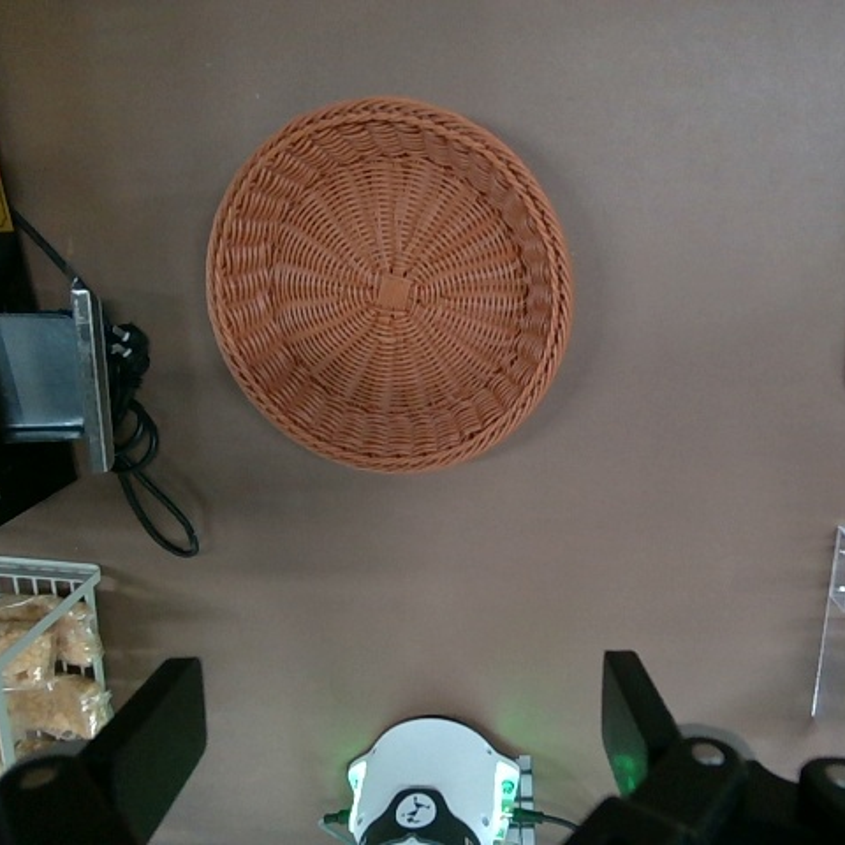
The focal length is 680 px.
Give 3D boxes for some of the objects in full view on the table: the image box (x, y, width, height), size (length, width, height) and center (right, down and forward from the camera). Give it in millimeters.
round brown wicker basket: [208, 99, 364, 373], [287, 282, 52], [-23, -107, 577] mm

